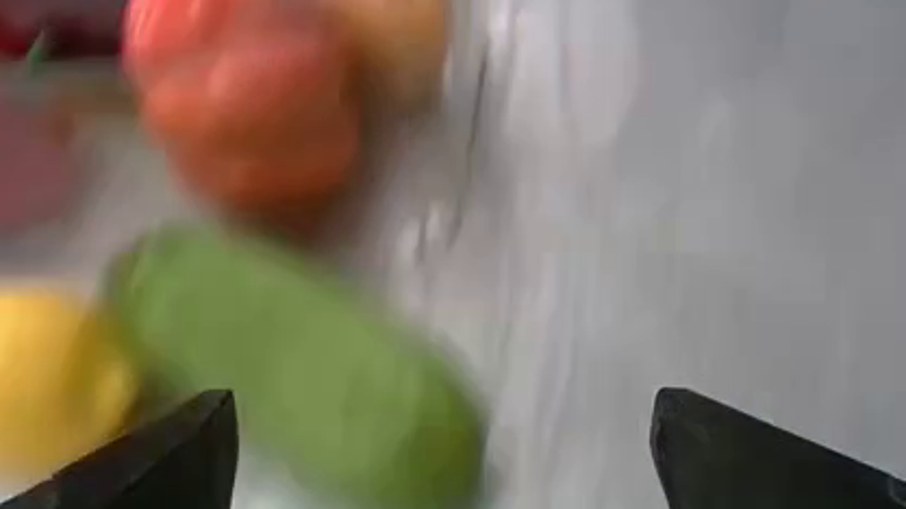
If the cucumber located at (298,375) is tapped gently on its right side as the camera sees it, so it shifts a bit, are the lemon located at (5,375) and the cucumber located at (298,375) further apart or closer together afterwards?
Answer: closer together
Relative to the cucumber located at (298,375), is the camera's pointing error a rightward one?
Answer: yes
